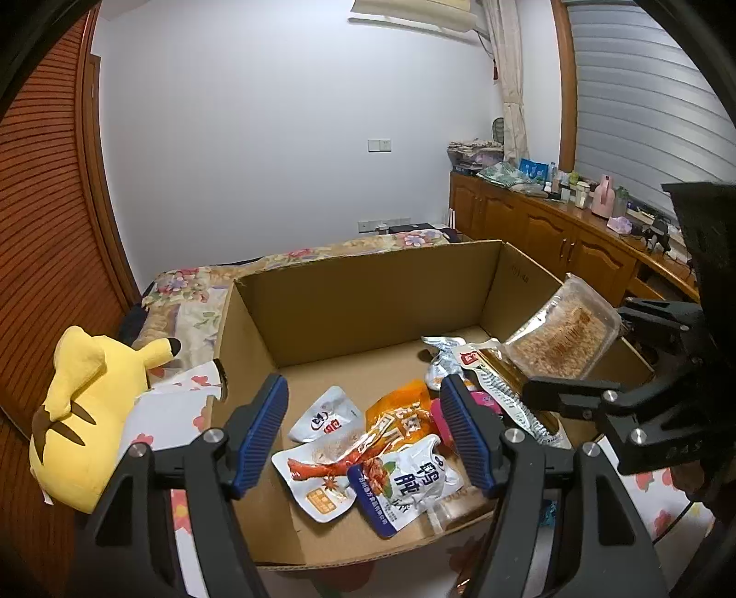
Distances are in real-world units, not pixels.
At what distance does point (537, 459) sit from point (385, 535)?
17.0 cm

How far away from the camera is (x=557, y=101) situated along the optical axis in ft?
3.719

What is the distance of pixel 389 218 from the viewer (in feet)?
6.733

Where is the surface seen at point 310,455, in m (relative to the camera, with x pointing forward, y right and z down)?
(0.207, -0.046, 0.123)

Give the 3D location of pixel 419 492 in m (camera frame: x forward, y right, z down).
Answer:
(0.183, 0.042, 0.145)

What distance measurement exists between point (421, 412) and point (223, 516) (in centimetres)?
22.3

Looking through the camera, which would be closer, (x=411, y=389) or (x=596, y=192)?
(x=411, y=389)

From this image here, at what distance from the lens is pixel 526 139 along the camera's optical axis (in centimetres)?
150.2

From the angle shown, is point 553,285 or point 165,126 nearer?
point 553,285

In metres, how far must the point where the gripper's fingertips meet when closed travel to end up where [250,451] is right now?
0.068

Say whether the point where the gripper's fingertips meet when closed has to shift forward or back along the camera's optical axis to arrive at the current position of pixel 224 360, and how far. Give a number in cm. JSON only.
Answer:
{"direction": "forward", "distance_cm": 4.2}

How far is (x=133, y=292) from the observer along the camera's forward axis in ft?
4.871

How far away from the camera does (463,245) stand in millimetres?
292

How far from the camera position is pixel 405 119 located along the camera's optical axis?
1643 millimetres

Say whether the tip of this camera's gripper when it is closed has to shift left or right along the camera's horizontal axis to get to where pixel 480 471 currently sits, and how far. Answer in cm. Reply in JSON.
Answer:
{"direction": "right", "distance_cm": 3.4}

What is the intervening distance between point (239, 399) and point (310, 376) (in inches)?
5.18

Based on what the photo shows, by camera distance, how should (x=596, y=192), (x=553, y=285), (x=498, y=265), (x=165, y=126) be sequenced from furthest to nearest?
(x=165, y=126), (x=596, y=192), (x=498, y=265), (x=553, y=285)

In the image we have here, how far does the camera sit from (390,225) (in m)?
2.078

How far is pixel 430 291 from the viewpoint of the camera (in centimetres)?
31.4

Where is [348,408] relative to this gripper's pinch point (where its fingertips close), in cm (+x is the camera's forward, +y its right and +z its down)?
(11.0, -1.5, 5.7)

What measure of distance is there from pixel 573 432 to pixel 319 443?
24.5 centimetres

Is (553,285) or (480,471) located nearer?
(480,471)

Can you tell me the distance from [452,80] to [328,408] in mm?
2274

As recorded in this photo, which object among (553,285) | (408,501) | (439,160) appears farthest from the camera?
(439,160)

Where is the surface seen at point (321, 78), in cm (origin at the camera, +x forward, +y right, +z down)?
(133.7, -28.0, -142.8)

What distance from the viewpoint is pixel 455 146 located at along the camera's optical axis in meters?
1.752

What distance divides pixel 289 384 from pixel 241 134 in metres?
1.731
